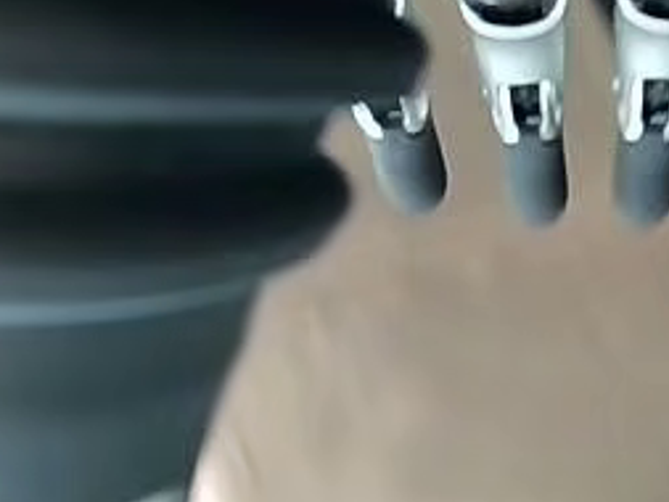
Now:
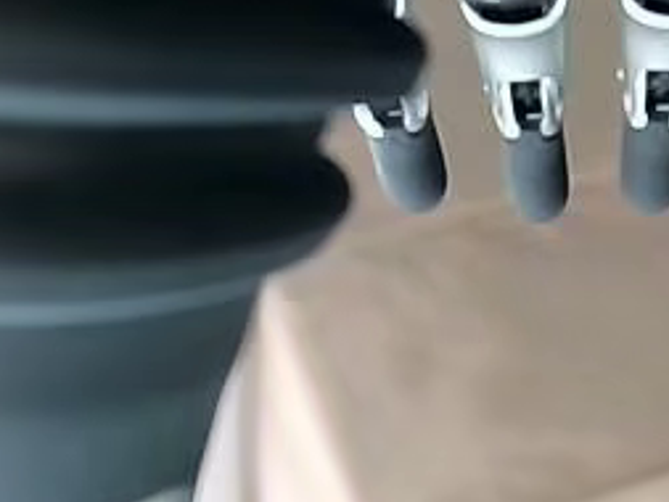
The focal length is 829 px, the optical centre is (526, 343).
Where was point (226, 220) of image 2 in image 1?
on the gripper
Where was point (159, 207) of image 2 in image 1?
on the gripper
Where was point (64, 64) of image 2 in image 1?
on the gripper
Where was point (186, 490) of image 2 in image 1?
on the gripper
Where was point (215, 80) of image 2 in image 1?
on the gripper
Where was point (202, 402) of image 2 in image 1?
on the gripper
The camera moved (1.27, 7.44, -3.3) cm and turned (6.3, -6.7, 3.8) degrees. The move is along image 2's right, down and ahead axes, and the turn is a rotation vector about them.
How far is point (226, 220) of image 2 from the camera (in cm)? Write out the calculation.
Match in image 1: it moves with the camera, so can't triangulate
Depth ≈ 5.7 cm
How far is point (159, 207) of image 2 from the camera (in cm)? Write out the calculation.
Match in image 1: it moves with the camera, so can't triangulate
Depth ≈ 5.3 cm
